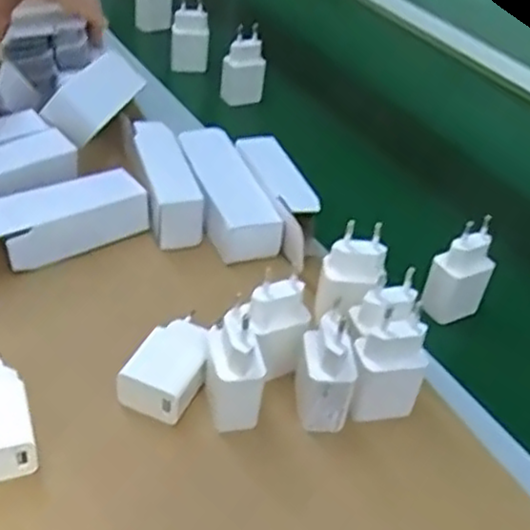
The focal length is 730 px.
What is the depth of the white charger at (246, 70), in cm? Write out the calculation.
Endpoints: (241, 24), (235, 107)
True size ≈ 8.7 cm
Size in the image = √((241 − 235)² + (107 − 24)²) = 83 px
Distance = focal length × true size / size in the image = 730 × 8.7 / 83 = 76.5 cm
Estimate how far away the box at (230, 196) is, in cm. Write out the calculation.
Endpoints: (214, 128), (254, 260)
True size ≈ 10.8 cm
Size in the image = √((254 − 214)² + (260 − 128)²) = 138 px
Distance = focal length × true size / size in the image = 730 × 10.8 / 138 = 57.1 cm
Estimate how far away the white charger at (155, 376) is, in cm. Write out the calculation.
Endpoints: (190, 315), (127, 407)
True size ≈ 6.6 cm
Size in the image = √((190 − 127)² + (407 − 315)²) = 112 px
Distance = focal length × true size / size in the image = 730 × 6.6 / 112 = 43.0 cm
